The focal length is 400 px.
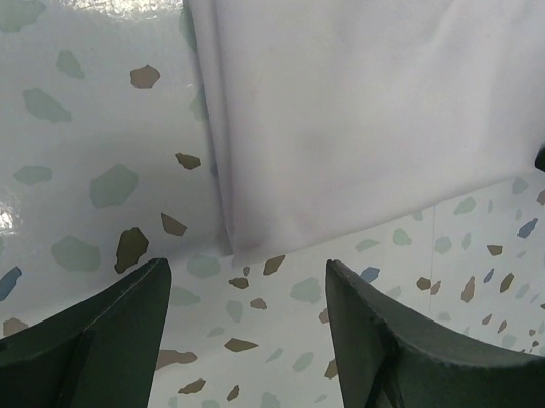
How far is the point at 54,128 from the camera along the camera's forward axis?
0.14 meters

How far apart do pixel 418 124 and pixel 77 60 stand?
15.4 cm

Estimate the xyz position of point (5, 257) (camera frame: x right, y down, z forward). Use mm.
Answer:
(-98, 20, 143)

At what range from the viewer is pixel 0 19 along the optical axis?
12.0cm

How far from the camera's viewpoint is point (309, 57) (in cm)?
16.5

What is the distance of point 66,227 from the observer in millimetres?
148

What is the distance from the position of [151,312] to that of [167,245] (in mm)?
48

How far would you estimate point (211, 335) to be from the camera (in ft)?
0.63

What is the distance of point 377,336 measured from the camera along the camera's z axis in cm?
8.3

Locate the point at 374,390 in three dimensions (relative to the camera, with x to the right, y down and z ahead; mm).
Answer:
(22, 41, 87)

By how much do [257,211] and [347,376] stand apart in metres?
0.09

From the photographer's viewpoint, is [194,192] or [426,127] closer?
[194,192]

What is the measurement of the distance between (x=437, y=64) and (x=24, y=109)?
0.18 meters

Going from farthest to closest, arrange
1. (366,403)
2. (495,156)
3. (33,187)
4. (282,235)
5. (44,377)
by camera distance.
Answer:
(495,156), (282,235), (33,187), (366,403), (44,377)

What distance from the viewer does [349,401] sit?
0.362 feet

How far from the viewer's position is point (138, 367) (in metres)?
0.11

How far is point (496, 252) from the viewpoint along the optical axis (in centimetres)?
26.7

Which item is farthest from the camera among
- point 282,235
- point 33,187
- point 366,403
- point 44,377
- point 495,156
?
point 495,156

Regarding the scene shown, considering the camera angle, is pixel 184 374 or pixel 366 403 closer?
pixel 366 403

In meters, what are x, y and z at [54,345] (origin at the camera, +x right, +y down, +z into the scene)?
(-0.040, 0.026, 0.072)

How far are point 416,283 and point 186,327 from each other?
141mm

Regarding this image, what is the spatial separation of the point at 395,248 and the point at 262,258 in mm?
83
